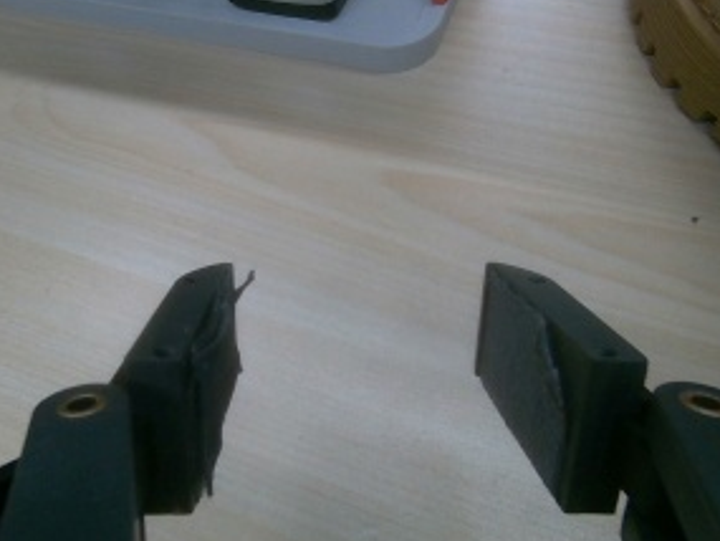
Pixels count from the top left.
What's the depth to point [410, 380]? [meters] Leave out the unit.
0.159
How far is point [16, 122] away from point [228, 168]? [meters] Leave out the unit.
0.100
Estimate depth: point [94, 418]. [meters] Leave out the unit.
0.061
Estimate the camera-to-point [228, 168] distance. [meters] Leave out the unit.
0.200
